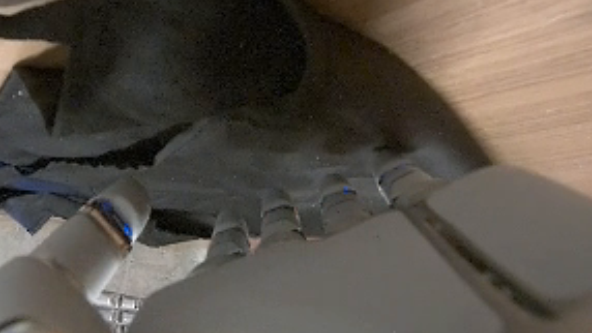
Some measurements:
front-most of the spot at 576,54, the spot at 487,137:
the spot at 576,54
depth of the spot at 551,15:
0.149 meters
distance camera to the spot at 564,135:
0.254 meters
